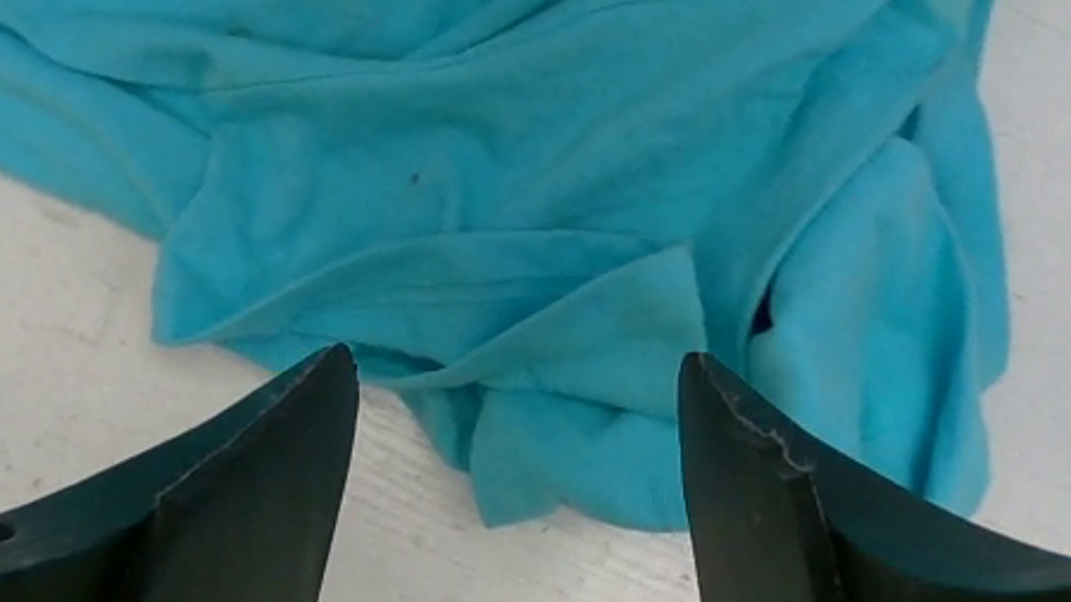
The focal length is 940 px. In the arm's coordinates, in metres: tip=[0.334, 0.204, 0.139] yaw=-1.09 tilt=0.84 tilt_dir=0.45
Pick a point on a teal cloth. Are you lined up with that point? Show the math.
Teal cloth: pixel (500, 72)
Where the gripper would land if lowered straight down: (519, 321)
Error right in the picture ≈ -0.006 m
Error up in the picture ≈ 0.064 m
Picture right, in the arm's axes = (cos(yaw), sin(yaw)) = (cos(-1.09), sin(-1.09)) = (0.462, -0.887)
Picture up, in the arm's axes = (-sin(yaw), cos(yaw)) = (0.887, 0.462)
Move = error right × picture right + error up × picture up = -0.006 × (0.462, -0.887) + 0.064 × (0.887, 0.462) = (0.054, 0.035) m
New position = tip + move = (0.334, 0.204) + (0.054, 0.035) = (0.388, 0.239) m
Distance to move = √(0.054² + 0.035²) = 0.064 m
Lined up (within 0.02 m)? 0.064 ≥ 0.02, so no
